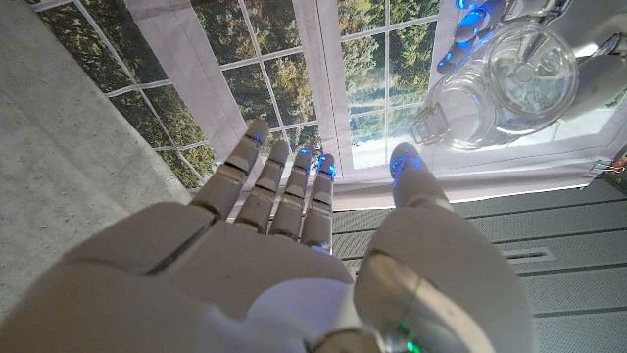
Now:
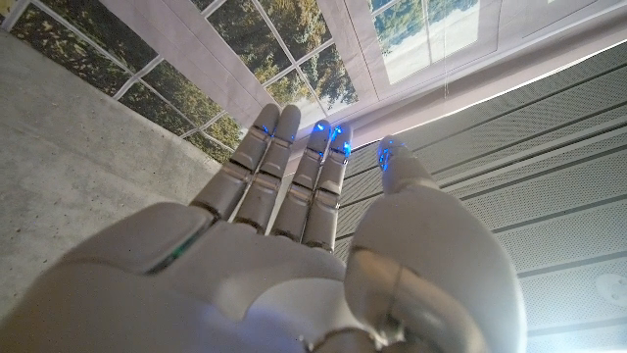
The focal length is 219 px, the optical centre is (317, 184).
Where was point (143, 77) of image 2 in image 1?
[144, 90]
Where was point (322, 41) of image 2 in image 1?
[308, 120]
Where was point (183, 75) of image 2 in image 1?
[183, 102]
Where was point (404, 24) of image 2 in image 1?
[370, 130]
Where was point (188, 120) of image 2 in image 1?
[169, 137]
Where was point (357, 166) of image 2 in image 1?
hidden
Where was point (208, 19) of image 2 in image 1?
[223, 71]
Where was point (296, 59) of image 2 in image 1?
[284, 124]
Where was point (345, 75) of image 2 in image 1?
[320, 150]
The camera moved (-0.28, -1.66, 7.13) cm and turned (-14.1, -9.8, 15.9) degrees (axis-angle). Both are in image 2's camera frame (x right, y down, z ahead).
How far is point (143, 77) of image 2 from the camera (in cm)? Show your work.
In image 1: (144, 90)
Lens distortion: small, but non-square pixels can throw off triangulation
Depth by eye ~ 59.3 cm
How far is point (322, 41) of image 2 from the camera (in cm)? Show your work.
In image 1: (308, 120)
Lens distortion: small, but non-square pixels can throw off triangulation
Depth by eye ~ 56.0 cm
